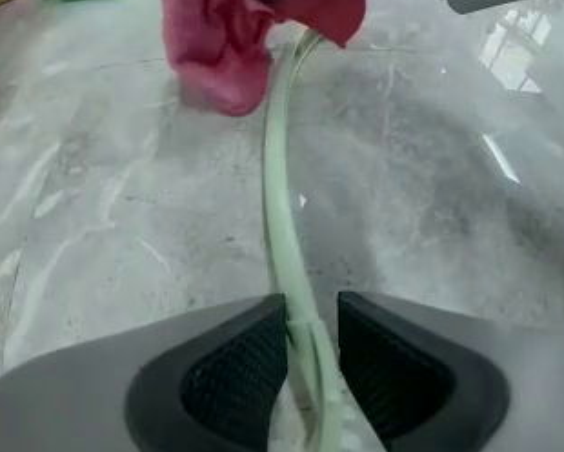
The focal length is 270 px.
Between pixel x=208, y=115 and the pink cloth at pixel x=215, y=2, the nearer to the camera turns out to be the pink cloth at pixel x=215, y=2.
The distance separating the pink cloth at pixel x=215, y=2 and pixel x=393, y=113 is roughly 0.15 metres.
Between pixel x=315, y=250 and pixel x=251, y=339, the more distant from the lens is pixel x=315, y=250.
From where the picture was taken, pixel x=401, y=369 is about 0.07 metres away.
